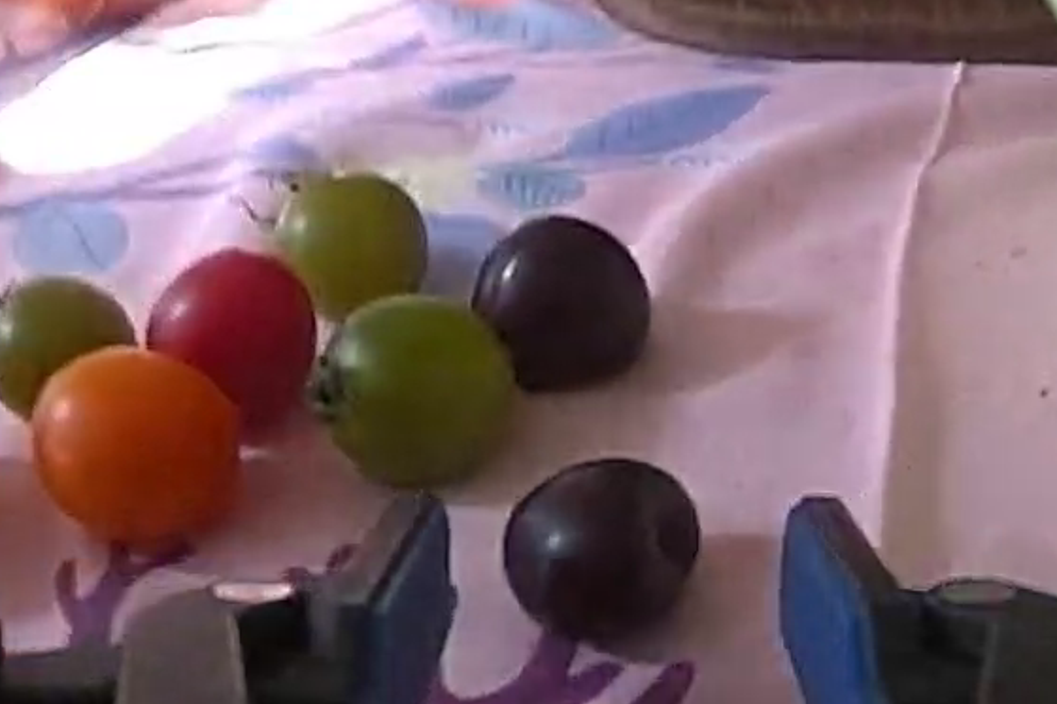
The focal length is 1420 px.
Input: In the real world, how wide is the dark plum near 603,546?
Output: 0.023 meters
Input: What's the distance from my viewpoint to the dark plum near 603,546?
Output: 0.161 meters
